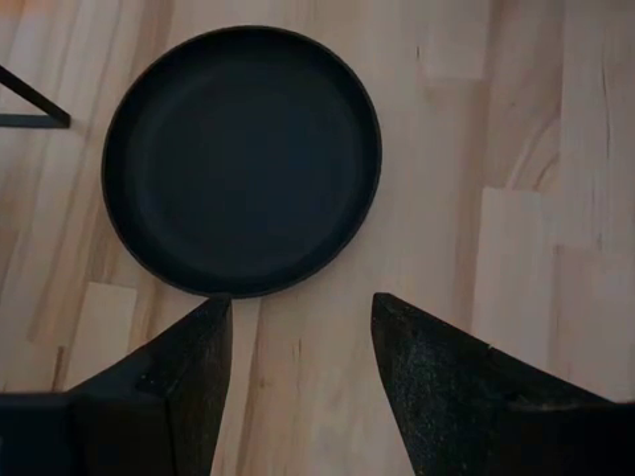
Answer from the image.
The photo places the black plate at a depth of 31.4 centimetres.
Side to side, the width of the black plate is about 19.4 centimetres.
